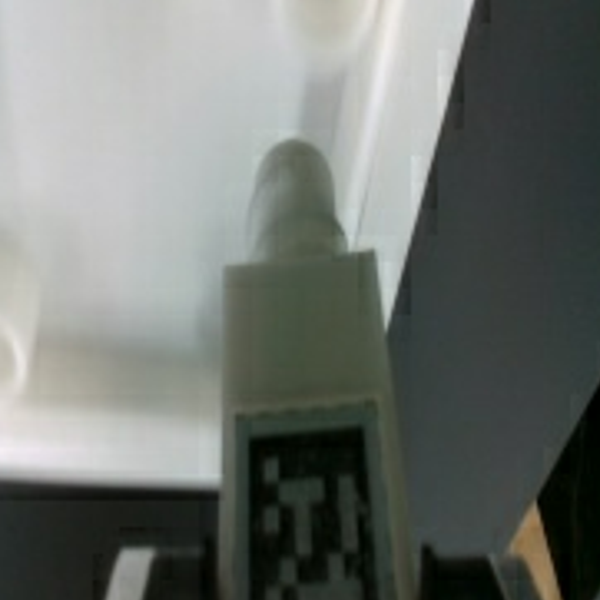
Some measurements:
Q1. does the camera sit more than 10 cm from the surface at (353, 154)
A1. yes

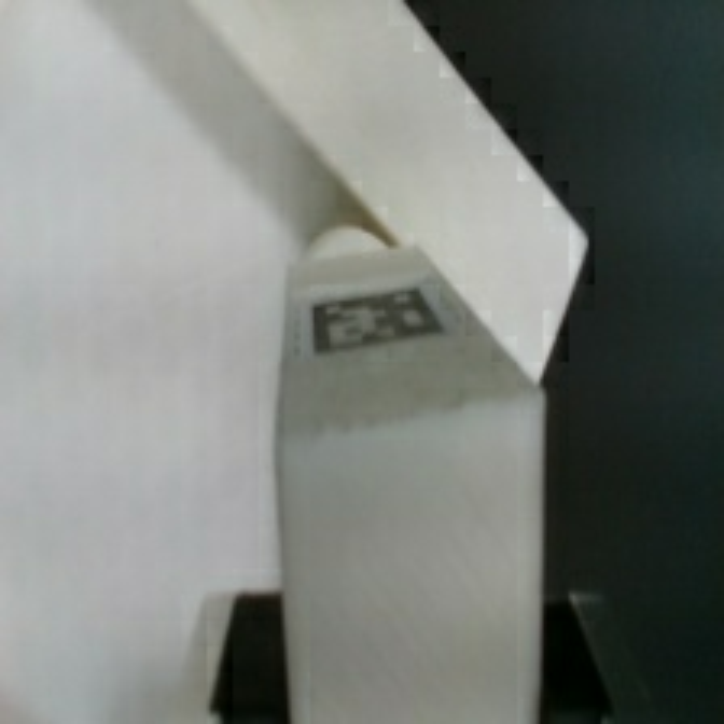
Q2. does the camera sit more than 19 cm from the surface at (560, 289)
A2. no

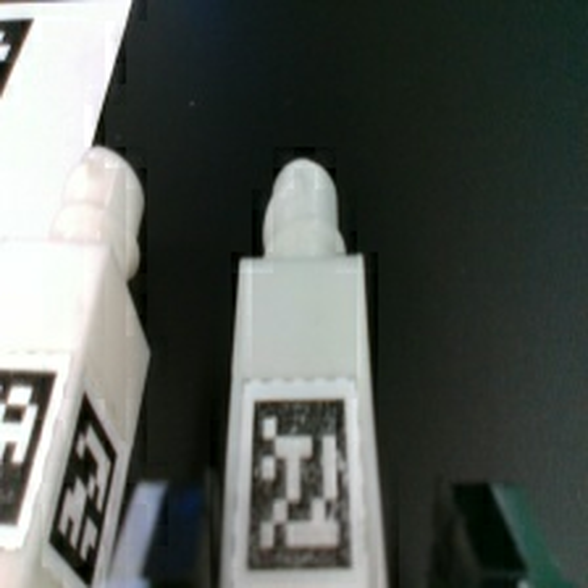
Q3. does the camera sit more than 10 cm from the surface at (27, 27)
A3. yes

